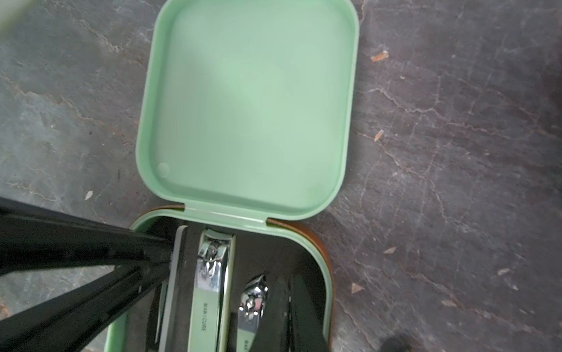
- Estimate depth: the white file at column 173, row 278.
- 0.125 m
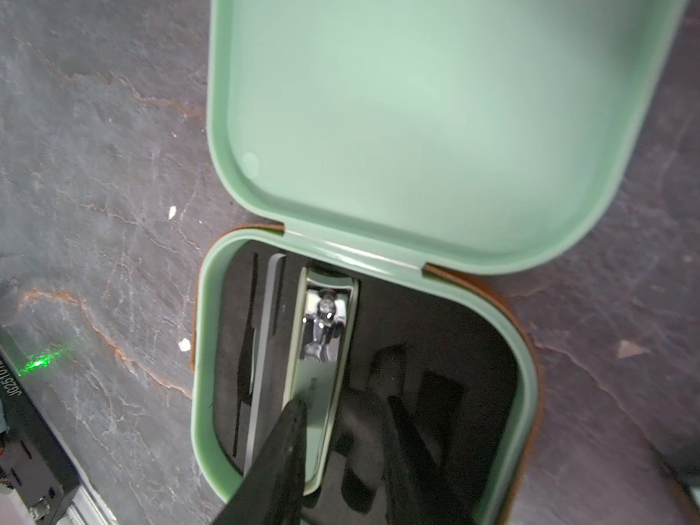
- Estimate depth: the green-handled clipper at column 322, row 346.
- 0.093 m
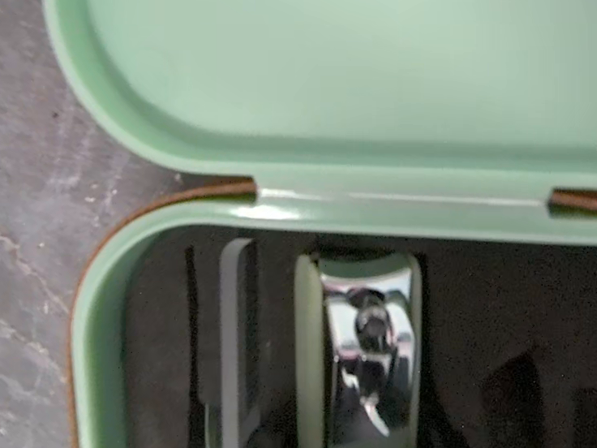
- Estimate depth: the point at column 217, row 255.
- 0.099 m
